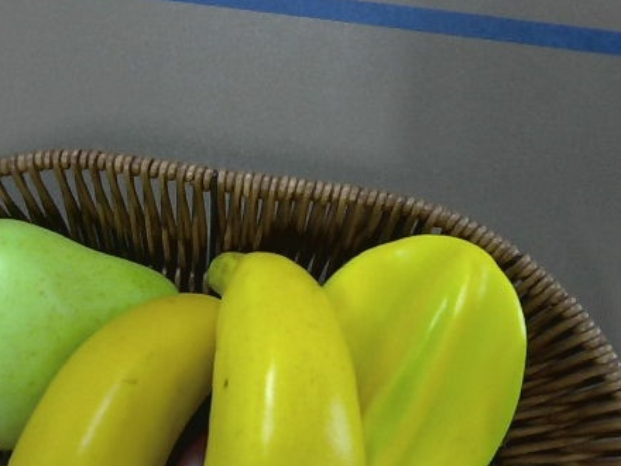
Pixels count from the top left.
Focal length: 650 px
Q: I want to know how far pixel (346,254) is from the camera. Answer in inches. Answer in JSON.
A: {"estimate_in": 9.5}
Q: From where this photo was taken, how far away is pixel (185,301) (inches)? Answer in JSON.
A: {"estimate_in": 7.8}
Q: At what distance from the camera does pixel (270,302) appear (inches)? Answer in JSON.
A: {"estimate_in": 6.7}
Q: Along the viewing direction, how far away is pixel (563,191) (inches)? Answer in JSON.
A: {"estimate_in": 10.5}
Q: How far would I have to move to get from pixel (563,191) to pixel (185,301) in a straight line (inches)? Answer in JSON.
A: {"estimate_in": 6.3}
